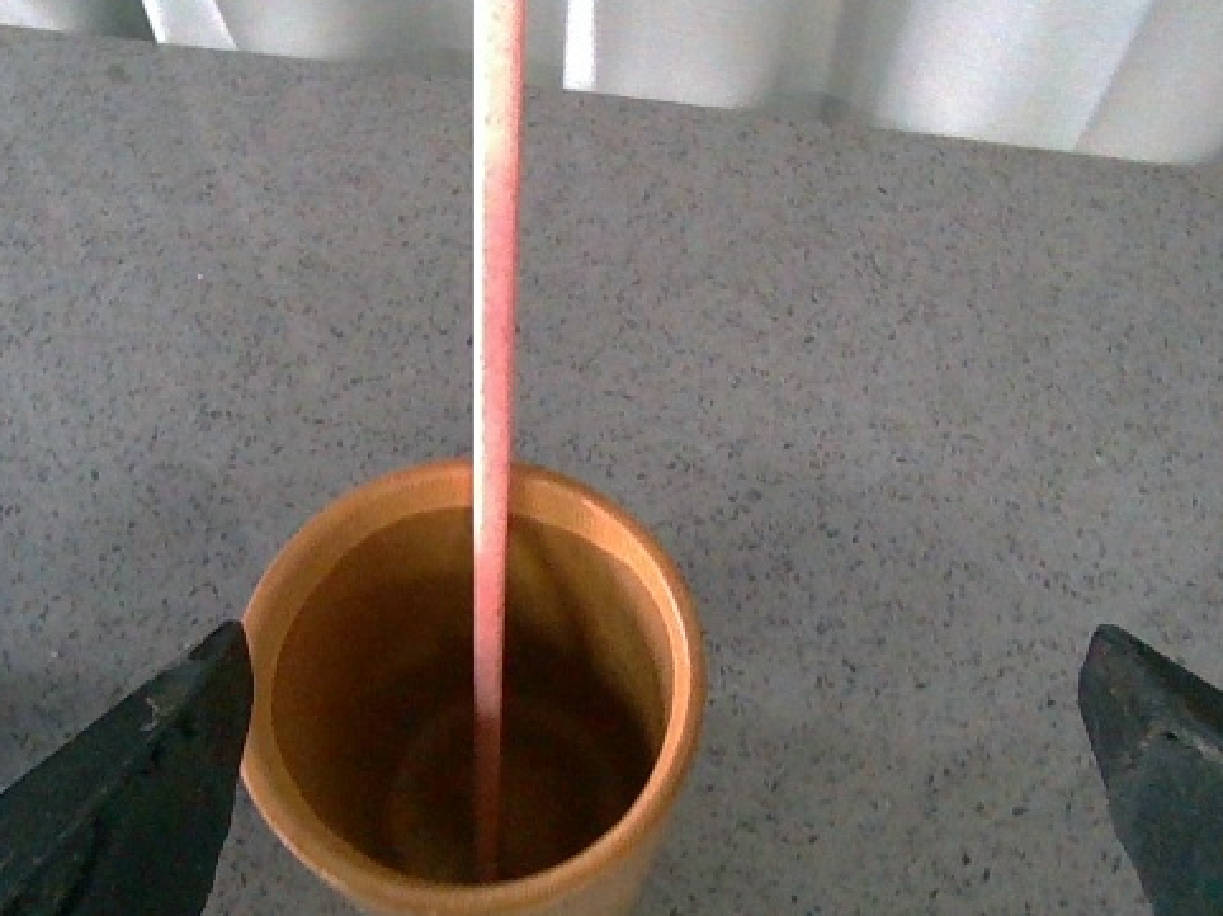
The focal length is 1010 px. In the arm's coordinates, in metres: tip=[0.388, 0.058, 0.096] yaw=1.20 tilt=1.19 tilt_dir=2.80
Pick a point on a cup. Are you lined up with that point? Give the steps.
Cup: at (574, 777)
Going straight down, the gripper lands at: (633, 849)
Offset right in the picture ≈ -0.013 m
Offset up in the picture ≈ 0.049 m
Picture right, in the arm's axes = (cos(yaw), sin(yaw)) = (cos(1.20), sin(1.20)) = (0.362, 0.932)
Picture up, in the arm's axes = (-sin(yaw), cos(yaw)) = (-0.932, 0.362)
Move = offset right × picture right + offset up × picture up = -0.013 × (0.362, 0.932) + 0.049 × (-0.932, 0.362) = (-0.050, 0.006) m
New position = tip + move = (0.388, 0.058) + (-0.050, 0.006) = (0.338, 0.064) m
Distance to move = √((-0.050)² + 0.006²) = 0.050 m
Lined up (within 0.02 m)? 0.050 ≥ 0.02, so no
